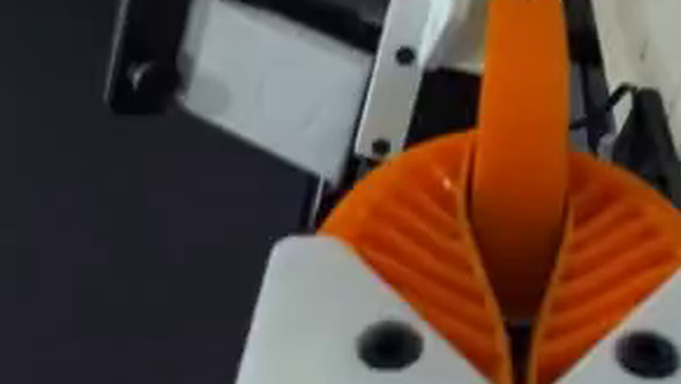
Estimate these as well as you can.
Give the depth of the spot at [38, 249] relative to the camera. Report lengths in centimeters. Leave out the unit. 239.7
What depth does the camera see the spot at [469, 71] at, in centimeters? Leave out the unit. 33.0
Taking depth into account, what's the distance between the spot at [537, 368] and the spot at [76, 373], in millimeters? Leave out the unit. 2134
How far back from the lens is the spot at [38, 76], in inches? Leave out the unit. 113.8
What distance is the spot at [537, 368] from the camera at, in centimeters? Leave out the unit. 14.5
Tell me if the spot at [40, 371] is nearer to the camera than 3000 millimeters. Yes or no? yes
